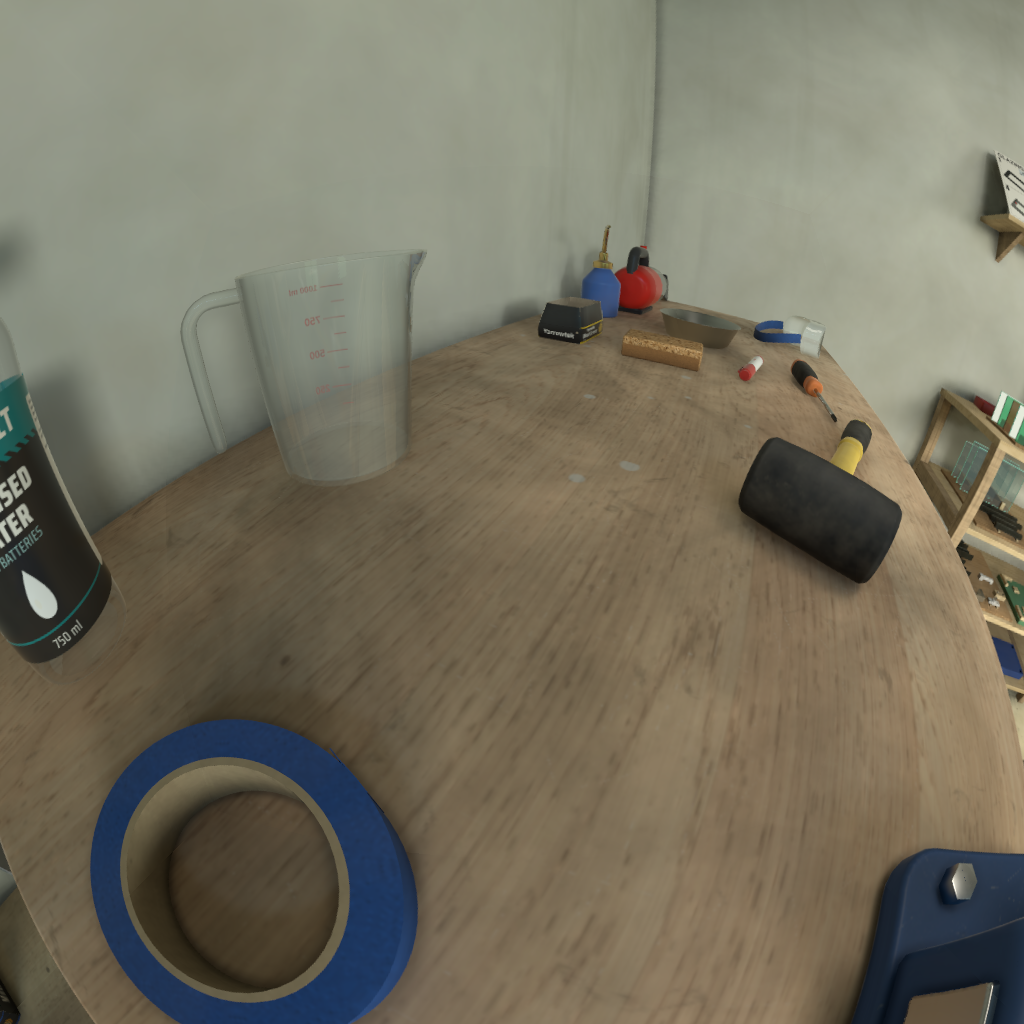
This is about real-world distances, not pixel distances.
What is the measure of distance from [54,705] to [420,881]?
8.04 inches

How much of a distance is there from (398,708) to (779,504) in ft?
0.750

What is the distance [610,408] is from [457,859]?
1.242 feet

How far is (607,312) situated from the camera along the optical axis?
0.785m

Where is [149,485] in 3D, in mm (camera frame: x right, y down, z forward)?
(-290, -21, 269)

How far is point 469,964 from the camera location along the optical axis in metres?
0.081

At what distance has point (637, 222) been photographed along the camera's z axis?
1.179 metres

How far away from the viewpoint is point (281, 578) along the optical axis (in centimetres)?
21.1

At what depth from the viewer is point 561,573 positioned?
224 millimetres

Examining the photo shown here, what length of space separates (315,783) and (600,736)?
0.103m

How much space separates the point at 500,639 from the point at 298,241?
1.237ft

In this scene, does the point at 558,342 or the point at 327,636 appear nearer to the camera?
the point at 327,636

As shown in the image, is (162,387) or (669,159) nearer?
(162,387)

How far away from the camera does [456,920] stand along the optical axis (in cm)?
9.3

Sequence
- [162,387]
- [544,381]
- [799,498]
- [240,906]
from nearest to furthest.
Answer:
[240,906] → [799,498] → [162,387] → [544,381]

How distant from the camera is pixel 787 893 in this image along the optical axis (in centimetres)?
9.0

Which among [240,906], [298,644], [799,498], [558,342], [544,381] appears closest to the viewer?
[240,906]

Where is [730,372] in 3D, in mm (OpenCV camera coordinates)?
(311, -198, 552)

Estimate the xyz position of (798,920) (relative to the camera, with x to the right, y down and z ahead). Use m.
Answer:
(0.098, 0.140, 0.080)

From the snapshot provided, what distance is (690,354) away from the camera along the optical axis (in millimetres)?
524

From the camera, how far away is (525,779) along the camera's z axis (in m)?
0.136

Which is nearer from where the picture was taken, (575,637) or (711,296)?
(575,637)

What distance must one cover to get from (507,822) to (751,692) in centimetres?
11.7
